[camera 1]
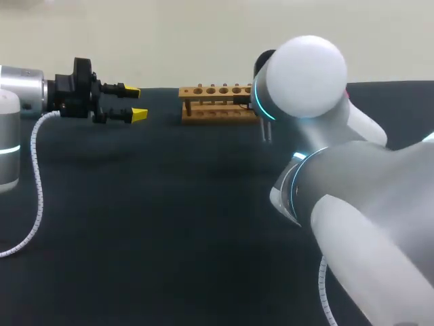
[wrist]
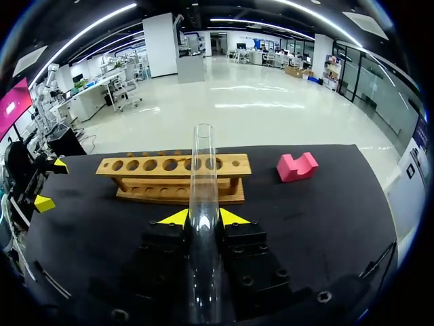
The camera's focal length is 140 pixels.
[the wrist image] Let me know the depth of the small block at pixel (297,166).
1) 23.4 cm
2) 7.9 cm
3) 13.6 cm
1)

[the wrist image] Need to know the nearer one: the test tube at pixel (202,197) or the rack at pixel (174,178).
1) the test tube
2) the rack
1)

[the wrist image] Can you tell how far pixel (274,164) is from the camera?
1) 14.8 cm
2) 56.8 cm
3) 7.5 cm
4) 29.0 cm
4)

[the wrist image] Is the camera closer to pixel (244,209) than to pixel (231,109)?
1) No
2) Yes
2)

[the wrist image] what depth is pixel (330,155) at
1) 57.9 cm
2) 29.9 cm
2)

